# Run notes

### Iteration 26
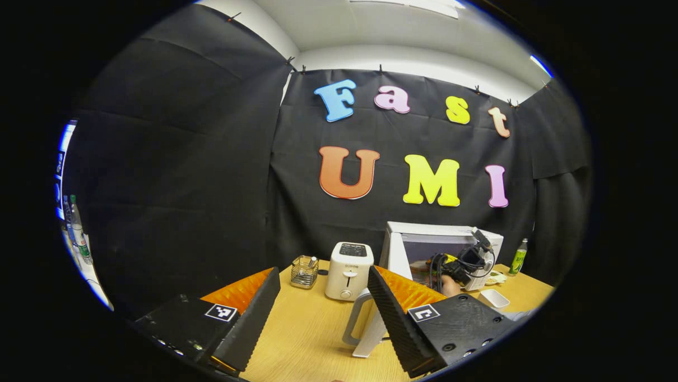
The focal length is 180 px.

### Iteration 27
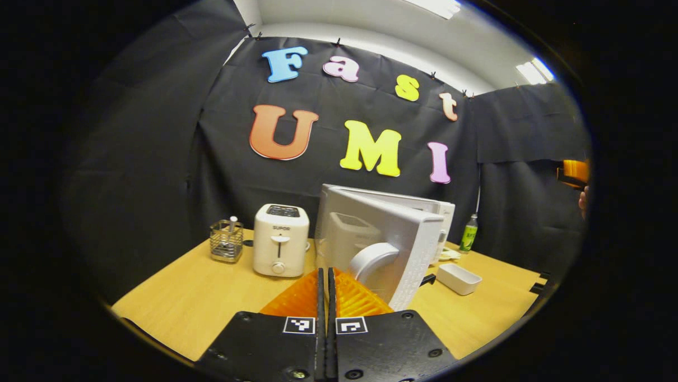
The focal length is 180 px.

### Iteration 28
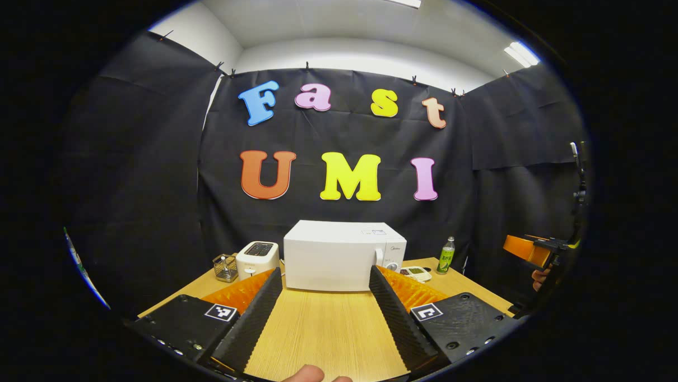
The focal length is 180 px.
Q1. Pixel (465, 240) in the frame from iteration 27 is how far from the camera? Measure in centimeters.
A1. Somewhere near 68.0cm.

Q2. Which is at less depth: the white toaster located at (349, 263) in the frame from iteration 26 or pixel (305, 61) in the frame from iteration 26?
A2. The closer one is the white toaster located at (349, 263) in the frame from iteration 26.

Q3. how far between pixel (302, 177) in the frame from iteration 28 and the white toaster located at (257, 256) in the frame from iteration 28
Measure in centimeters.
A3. It comes to 58.5cm.

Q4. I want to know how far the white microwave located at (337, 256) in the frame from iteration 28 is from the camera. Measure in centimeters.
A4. Roughly 56.7cm.

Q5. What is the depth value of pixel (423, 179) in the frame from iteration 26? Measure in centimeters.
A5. Roughly 93.3cm.

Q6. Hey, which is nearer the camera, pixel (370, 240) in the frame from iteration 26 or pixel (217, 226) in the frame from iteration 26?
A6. That would be pixel (217, 226) in the frame from iteration 26.

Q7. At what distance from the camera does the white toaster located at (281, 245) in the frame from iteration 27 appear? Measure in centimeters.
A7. Close to 36.1cm.

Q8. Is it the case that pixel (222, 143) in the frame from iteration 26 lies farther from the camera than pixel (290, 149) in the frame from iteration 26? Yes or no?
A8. No

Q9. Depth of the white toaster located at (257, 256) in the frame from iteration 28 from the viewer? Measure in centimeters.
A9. The camera is 54.6cm from the white toaster located at (257, 256) in the frame from iteration 28.

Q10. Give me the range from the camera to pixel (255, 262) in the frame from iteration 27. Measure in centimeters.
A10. 36.1cm, roughly.

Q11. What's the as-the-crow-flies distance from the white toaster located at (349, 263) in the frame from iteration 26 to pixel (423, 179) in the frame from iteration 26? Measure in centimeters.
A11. Best guess: 72.6cm.

